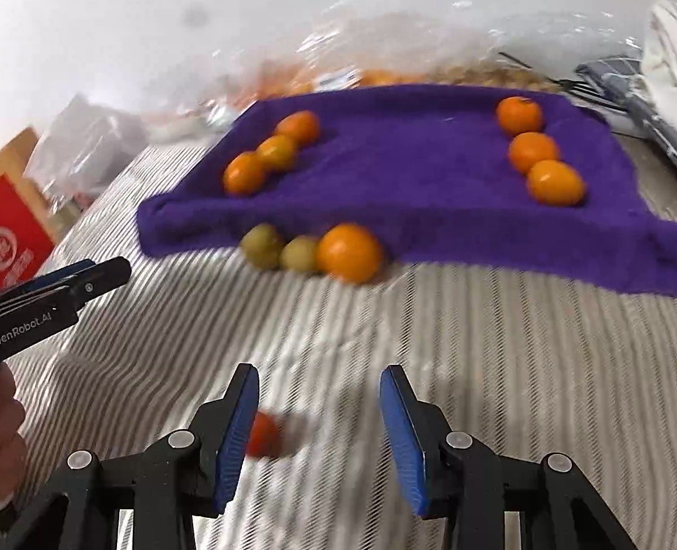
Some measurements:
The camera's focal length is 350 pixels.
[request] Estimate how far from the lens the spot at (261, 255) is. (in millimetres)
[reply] 205 millimetres
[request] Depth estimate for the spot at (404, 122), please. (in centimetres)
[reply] 31.6 centimetres
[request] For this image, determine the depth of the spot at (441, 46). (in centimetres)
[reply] 33.8 centimetres
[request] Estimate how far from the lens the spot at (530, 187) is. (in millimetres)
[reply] 201 millimetres
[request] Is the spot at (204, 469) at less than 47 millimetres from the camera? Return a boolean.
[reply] false
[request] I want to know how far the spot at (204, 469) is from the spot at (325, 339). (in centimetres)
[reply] 11.5 centimetres
